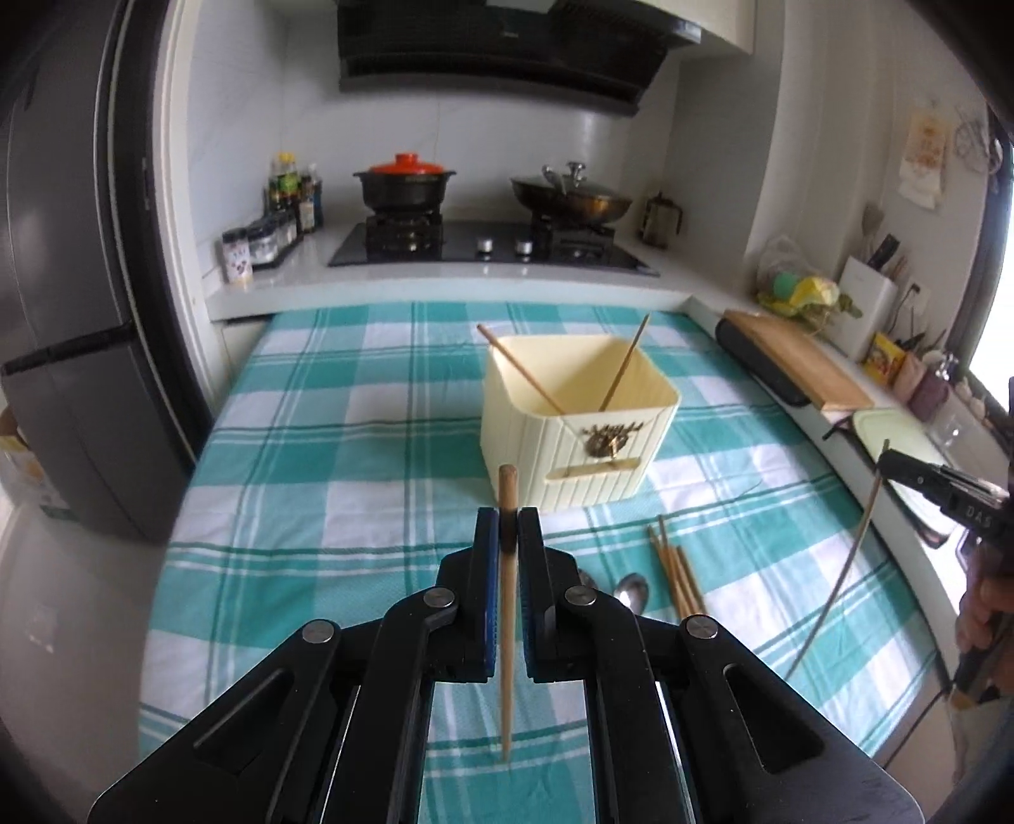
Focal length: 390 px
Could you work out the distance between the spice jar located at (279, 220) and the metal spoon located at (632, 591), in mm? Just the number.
966

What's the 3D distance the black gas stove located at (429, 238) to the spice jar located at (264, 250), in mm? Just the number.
387

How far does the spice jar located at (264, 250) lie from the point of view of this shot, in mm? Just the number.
668

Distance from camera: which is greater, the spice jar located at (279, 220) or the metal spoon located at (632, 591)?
spice jar

